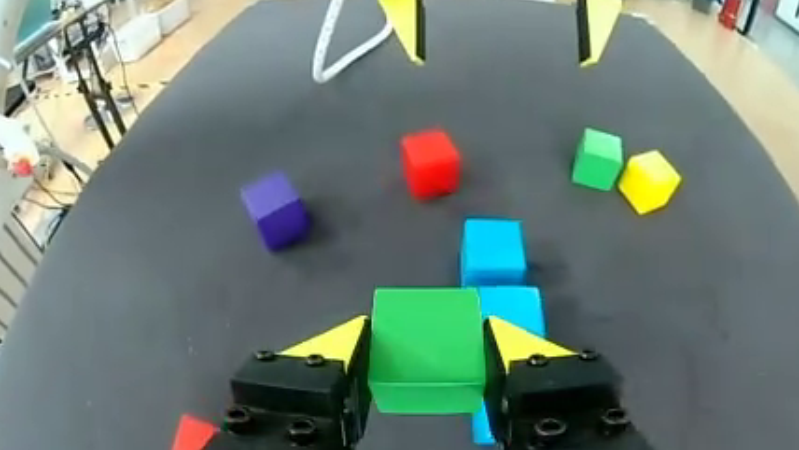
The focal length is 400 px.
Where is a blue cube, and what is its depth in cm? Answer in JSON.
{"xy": [493, 249], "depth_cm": 19.7}
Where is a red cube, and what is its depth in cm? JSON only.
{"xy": [432, 159], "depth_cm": 24.6}
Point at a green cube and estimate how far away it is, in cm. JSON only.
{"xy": [602, 150], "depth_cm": 26.3}
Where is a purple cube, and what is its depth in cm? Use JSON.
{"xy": [273, 202], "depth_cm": 21.2}
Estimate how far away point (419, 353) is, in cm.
9.2
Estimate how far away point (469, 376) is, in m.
0.088
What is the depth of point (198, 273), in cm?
20.6
